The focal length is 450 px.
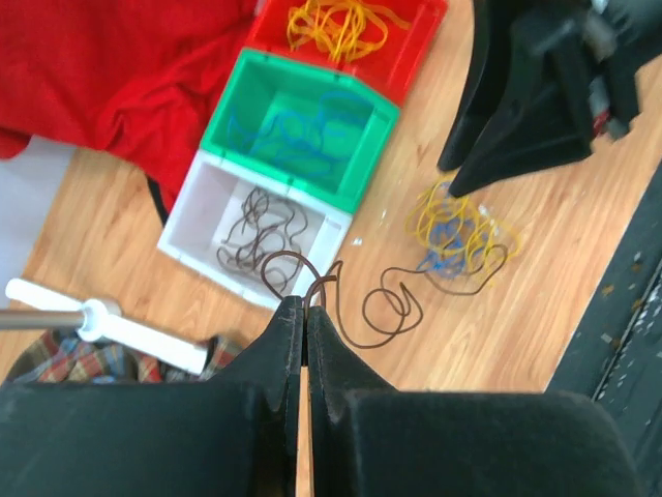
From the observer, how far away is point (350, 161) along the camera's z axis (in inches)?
18.22

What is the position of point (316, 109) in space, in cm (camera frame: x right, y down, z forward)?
(-1.9, -16.5, 53.2)

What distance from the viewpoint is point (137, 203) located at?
61.1 cm

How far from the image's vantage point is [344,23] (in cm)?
50.3

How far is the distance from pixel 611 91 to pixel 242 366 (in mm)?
221

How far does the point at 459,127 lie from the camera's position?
0.27m

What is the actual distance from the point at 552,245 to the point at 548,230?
15 millimetres

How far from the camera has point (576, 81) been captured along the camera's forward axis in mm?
204

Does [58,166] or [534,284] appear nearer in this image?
[534,284]

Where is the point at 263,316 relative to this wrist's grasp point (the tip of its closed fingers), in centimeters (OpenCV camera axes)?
(-7.2, 6.0, 37.4)

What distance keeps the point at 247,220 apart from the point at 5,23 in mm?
323

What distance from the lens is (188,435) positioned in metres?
0.03

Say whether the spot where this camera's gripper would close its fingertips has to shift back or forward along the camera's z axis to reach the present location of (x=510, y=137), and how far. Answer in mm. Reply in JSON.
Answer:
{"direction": "forward", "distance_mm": 96}

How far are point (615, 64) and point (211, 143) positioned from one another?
38.4cm

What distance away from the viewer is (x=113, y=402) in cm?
3.3

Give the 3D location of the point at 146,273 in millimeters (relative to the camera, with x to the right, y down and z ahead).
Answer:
(-250, 34, 589)

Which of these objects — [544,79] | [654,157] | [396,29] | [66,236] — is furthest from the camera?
[66,236]

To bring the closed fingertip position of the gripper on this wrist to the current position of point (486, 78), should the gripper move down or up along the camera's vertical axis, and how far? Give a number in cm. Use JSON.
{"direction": "up", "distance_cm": 11.1}

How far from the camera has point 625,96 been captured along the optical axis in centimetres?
21.9

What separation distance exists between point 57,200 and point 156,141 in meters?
0.24

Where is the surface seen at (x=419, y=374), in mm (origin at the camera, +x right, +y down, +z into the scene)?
(89, 127, 456)

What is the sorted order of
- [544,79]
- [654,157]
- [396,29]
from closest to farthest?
[544,79] → [654,157] → [396,29]

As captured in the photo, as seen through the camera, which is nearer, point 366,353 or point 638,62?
point 638,62

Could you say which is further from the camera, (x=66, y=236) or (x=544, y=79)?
(x=66, y=236)

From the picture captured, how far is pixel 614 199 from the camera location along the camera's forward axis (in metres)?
0.42

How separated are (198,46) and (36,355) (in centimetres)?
46.5

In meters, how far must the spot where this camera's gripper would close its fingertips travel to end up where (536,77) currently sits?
0.15
